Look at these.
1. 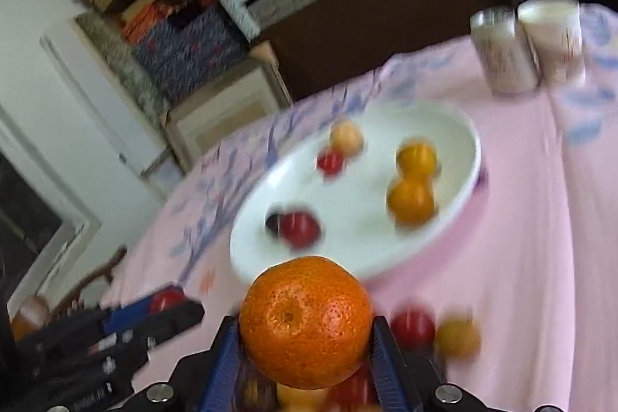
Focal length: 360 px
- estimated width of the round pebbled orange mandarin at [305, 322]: 4.1 centimeters
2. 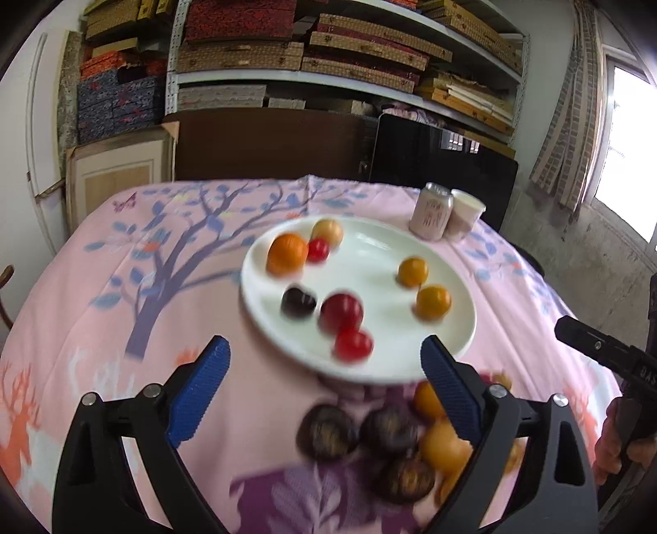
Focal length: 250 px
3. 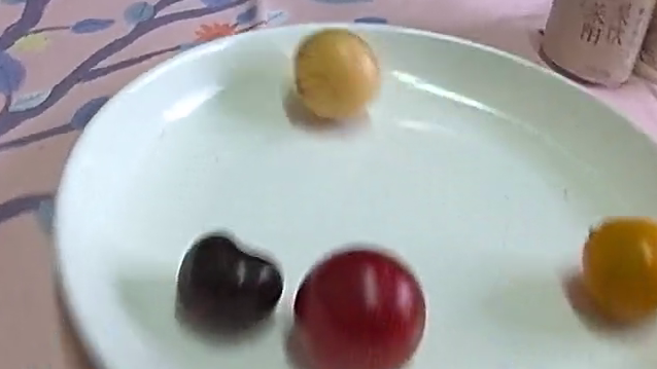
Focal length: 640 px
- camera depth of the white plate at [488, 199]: 25.9 centimeters
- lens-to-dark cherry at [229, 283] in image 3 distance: 18.7 centimeters
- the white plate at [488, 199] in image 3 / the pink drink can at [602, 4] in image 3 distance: 17.4 centimeters
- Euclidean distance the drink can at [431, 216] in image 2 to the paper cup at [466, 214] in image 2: 7.1 centimeters
